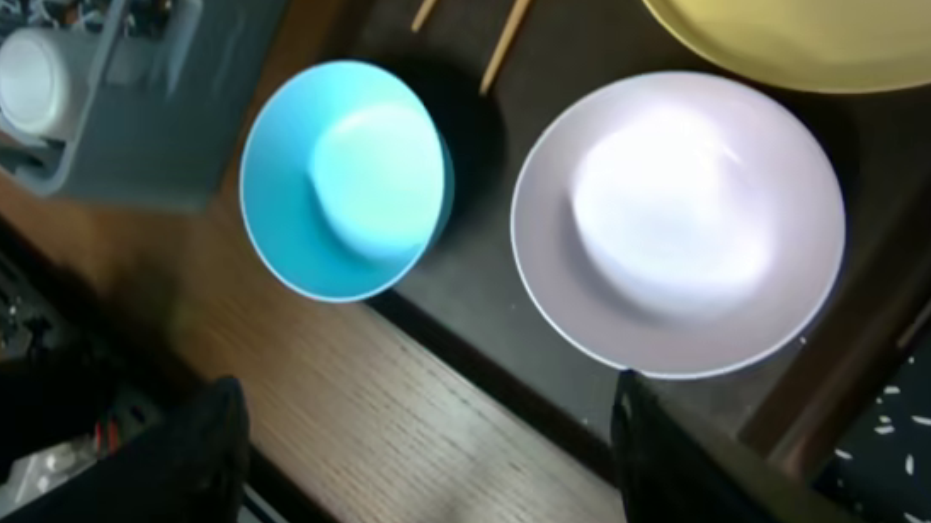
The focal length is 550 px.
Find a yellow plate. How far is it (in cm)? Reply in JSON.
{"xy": [816, 0], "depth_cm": 23.2}
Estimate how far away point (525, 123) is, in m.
0.284
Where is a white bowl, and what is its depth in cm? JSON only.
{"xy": [679, 230], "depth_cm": 25.1}
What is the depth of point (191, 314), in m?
0.380
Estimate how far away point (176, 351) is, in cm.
38.5
